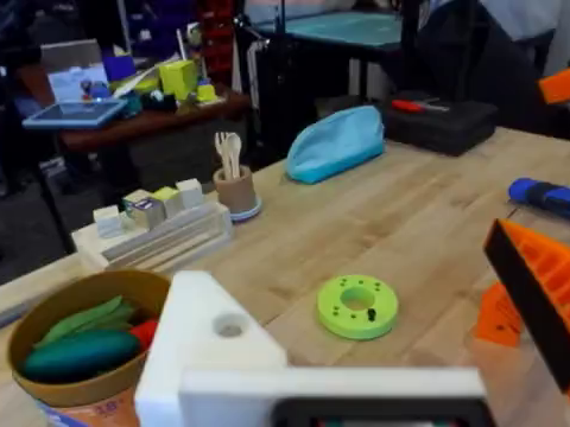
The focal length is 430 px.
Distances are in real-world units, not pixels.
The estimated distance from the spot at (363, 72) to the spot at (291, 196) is 203.5 centimeters.
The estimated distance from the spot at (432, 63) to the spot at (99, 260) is 154.8 centimeters.
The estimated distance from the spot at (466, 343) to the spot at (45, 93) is 202.9 centimeters.
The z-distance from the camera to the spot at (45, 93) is 190.5 centimeters.
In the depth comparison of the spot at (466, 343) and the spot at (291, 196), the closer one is the spot at (466, 343).
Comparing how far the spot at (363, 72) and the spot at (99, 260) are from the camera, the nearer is the spot at (99, 260).
